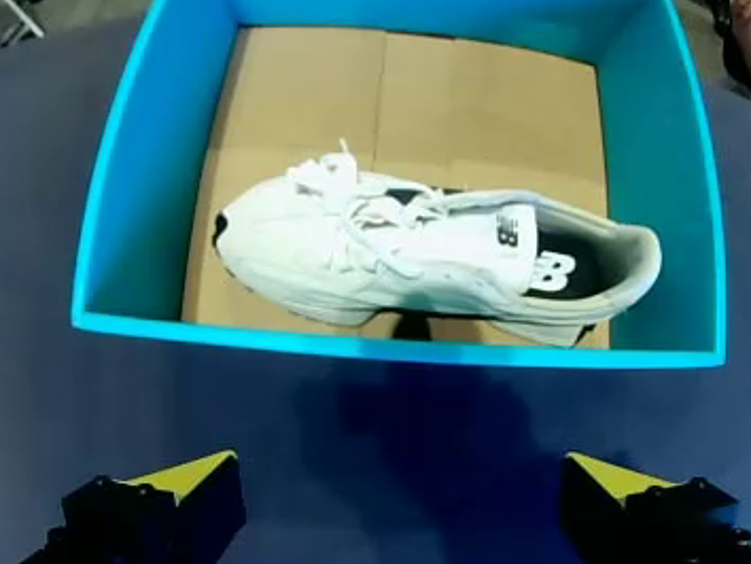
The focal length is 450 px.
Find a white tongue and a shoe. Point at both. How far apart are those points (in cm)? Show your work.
White tongue: at (493, 242), depth ≈ 24.3 cm
Shoe: at (342, 244), depth ≈ 26.0 cm
Offset in the image plane ≈ 8.5 cm
Depth offset = 26.0 - 24.3 = 1.7 cm
Distance = √(offset in the image plane² + depth offset²) = √(8.5² + 1.7²) = 8.7 cm
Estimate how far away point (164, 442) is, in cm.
31.8
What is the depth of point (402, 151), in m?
0.355
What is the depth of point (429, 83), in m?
0.363
